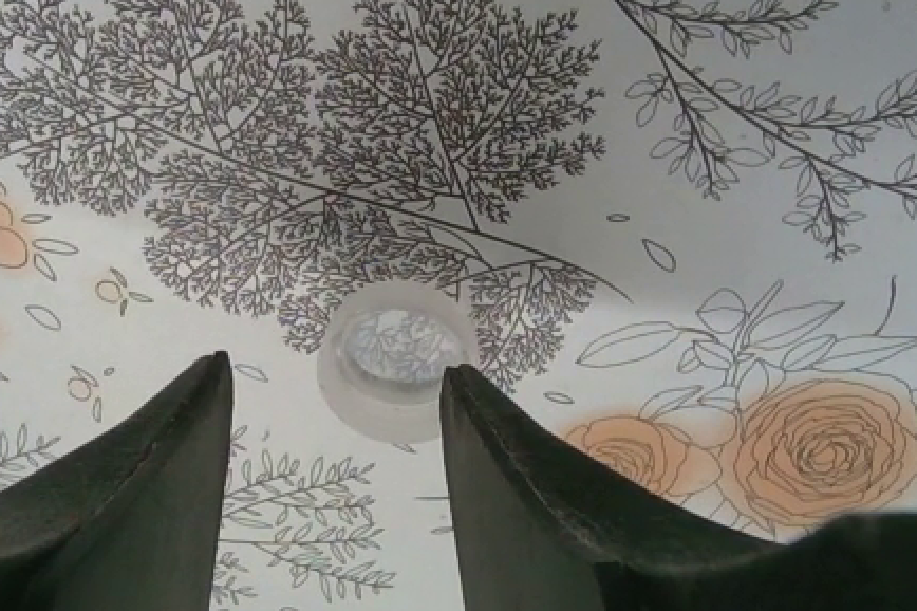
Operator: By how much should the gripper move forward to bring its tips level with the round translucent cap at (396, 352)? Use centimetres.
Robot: 1.9 centimetres
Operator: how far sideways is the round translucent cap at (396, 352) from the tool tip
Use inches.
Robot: right by 0.5 inches
